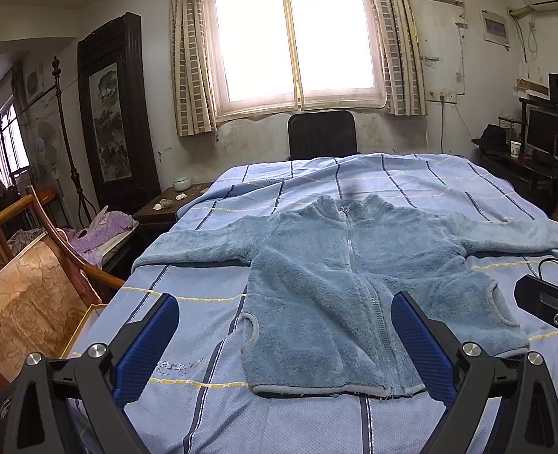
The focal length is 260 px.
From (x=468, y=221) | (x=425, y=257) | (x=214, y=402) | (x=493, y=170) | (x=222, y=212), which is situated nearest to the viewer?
(x=214, y=402)

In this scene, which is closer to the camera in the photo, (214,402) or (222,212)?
(214,402)

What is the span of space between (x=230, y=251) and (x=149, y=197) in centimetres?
159.9

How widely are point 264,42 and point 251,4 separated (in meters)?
0.33

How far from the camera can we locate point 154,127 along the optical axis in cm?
170.5

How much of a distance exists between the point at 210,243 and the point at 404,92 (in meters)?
1.42

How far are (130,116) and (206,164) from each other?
676 mm

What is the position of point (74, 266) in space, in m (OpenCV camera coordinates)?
(-0.659, 0.130, 0.649)

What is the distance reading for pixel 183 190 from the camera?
1.75 m

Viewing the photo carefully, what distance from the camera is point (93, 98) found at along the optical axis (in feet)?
4.78

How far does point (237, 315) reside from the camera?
336 millimetres

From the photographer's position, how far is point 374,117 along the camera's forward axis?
59.71 inches

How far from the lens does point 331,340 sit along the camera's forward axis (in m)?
0.26

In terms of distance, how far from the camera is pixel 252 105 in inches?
64.96

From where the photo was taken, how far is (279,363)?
239 mm

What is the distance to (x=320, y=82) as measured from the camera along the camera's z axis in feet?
4.93

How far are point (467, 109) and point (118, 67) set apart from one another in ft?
8.15

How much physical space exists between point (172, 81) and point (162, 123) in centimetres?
32.7

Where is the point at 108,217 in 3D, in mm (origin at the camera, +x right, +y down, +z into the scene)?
(-1121, -54, 1464)

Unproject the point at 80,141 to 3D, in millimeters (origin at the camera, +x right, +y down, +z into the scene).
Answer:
(-1634, -688, 1611)

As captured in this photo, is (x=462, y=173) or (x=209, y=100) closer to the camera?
(x=462, y=173)

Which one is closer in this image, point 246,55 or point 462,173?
point 462,173

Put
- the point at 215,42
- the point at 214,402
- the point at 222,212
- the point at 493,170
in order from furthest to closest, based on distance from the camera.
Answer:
1. the point at 215,42
2. the point at 493,170
3. the point at 222,212
4. the point at 214,402
